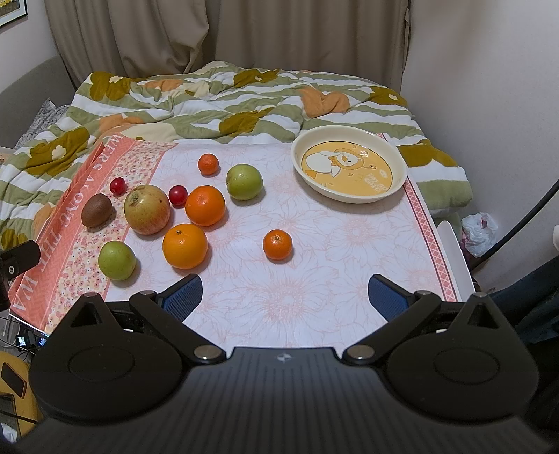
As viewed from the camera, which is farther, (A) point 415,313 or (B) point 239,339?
(B) point 239,339

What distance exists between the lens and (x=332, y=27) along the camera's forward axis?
3.841 feet

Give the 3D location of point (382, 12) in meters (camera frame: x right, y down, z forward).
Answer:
(0.557, -1.133, 1.051)

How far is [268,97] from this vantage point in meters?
1.014

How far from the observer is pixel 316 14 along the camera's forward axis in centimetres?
111.0

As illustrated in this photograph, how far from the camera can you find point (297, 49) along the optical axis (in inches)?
50.80

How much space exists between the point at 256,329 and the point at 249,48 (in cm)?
152.7

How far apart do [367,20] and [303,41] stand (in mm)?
405

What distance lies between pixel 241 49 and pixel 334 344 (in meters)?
1.545

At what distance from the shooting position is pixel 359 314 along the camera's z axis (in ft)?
0.933

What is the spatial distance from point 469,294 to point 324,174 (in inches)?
11.67

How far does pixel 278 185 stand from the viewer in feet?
1.386

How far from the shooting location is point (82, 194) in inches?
15.96

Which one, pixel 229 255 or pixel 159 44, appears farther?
pixel 159 44

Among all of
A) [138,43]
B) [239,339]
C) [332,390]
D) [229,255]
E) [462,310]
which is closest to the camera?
[332,390]

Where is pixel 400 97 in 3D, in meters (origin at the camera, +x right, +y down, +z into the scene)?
(0.584, -0.588, 1.117)

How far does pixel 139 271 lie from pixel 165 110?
34.66 inches

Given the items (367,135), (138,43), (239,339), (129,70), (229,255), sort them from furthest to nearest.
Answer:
(129,70) → (138,43) → (367,135) → (229,255) → (239,339)

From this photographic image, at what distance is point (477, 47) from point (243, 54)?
1.238 meters

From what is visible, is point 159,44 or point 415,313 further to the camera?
point 159,44

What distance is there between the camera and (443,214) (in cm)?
62.5

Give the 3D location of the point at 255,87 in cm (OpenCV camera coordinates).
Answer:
(-12.8, -59.2, 110.6)

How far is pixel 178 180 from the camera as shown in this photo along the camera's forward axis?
1.411ft
